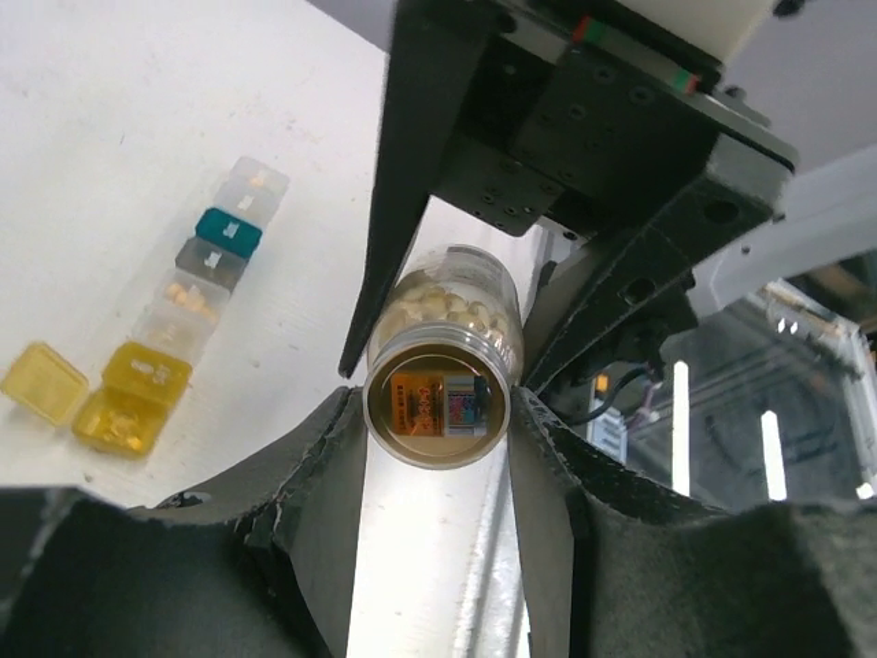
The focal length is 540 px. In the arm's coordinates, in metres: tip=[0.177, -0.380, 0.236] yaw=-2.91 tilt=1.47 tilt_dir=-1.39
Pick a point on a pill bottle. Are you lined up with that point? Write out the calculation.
Pill bottle: at (446, 346)
Spot straight below the gripper: (439, 399)
Error right in the picture ~ -0.006 m
Error up in the picture ~ 0.006 m
Picture right, in the arm's axes = (cos(yaw), sin(yaw)) = (cos(-2.91), sin(-2.91)) = (-0.973, -0.230)
Picture up, in the arm's axes = (-sin(yaw), cos(yaw)) = (0.230, -0.973)
Move = error right * picture right + error up * picture up = -0.006 * (-0.973, -0.230) + 0.006 * (0.230, -0.973) = (0.007, -0.004) m
Goal = tip + move = (0.177, -0.380) + (0.007, -0.004) = (0.184, -0.384) m
Length of the move = sqrt(0.007**2 + (-0.004)**2) = 0.008 m
Lined up (within 0.02 m)? 0.008 < 0.02, so yes
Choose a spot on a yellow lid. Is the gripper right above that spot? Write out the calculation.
Yellow lid: at (41, 380)
Spot straight below the gripper: (439, 399)
Error right in the picture ~ -0.133 m
Error up in the picture ~ 0.054 m
Picture right, in the arm's axes = (cos(yaw), sin(yaw)) = (cos(-2.91), sin(-2.91)) = (-0.973, -0.230)
Picture up, in the arm's axes = (-sin(yaw), cos(yaw)) = (0.230, -0.973)
Move = error right * picture right + error up * picture up = -0.133 * (-0.973, -0.230) + 0.054 * (0.230, -0.973) = (0.142, -0.022) m
Goal = tip + move = (0.177, -0.380) + (0.142, -0.022) = (0.319, -0.402) m
Length of the move = sqrt(0.142**2 + (-0.022)**2) = 0.144 m
Lined up (within 0.02 m)? 0.144 >= 0.02, so no
